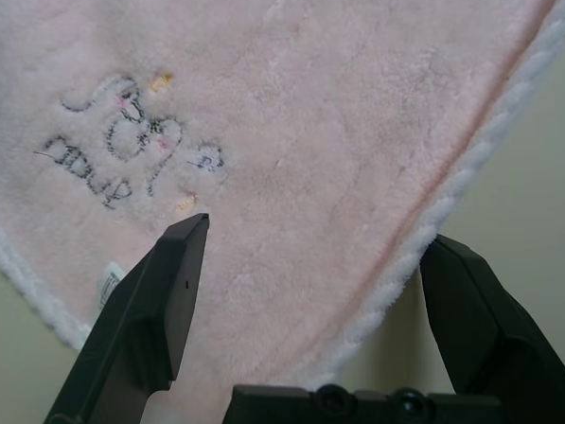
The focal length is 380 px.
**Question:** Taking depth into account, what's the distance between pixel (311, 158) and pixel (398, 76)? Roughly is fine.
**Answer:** about 4 cm

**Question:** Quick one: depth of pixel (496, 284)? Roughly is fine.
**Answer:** about 9 cm

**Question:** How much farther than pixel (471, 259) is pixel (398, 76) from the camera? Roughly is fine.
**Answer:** about 4 cm

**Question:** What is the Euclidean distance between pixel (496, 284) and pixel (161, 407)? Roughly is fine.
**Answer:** about 12 cm

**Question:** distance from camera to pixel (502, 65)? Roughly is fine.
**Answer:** about 13 cm

